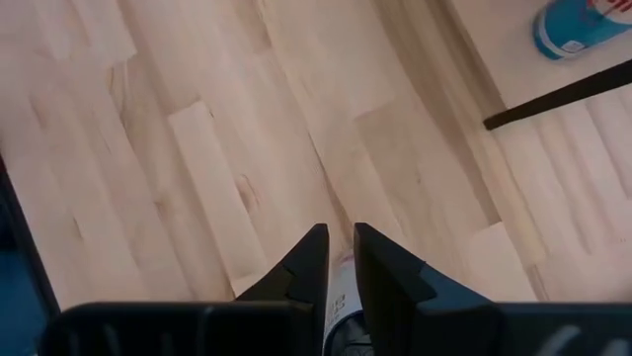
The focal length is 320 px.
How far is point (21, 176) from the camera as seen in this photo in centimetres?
36.1

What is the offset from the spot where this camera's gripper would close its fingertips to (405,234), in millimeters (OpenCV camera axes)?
(80, 36, 212)

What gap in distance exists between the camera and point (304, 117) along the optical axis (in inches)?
13.07

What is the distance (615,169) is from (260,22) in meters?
0.381

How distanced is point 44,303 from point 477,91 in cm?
51.7

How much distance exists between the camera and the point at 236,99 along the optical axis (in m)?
0.339

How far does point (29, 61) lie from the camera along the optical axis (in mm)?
362

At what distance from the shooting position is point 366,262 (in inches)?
3.41

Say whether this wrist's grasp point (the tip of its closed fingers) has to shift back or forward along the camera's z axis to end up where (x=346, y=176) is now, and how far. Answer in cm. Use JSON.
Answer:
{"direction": "forward", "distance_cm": 21.8}

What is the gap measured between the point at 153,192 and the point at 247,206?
10.6 centimetres

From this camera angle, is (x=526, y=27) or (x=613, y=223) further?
(x=613, y=223)

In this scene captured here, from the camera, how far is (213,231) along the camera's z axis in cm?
33.9

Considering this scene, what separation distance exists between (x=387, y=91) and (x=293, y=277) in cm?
29.0

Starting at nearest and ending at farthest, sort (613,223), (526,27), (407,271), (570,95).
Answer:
(407,271) → (570,95) → (526,27) → (613,223)

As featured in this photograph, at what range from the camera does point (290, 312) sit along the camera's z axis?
35 mm

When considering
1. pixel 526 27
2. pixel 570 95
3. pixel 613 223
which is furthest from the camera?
pixel 613 223

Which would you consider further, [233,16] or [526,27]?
[233,16]

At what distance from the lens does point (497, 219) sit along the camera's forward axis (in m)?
0.313

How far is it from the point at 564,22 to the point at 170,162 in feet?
1.211

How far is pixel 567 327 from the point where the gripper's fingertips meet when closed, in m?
0.076

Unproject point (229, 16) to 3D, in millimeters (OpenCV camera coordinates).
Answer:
(-92, -175, 340)

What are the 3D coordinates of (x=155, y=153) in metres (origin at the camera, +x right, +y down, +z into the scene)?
(-0.174, -0.029, 0.346)

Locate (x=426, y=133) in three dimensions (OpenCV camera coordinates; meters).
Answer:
(0.111, -0.047, 0.320)

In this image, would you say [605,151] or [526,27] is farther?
[605,151]

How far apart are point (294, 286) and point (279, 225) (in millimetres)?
273

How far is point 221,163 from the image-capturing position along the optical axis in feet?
1.113

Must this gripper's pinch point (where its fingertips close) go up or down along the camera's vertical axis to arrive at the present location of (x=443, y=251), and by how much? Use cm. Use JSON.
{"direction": "down", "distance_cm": 5.3}
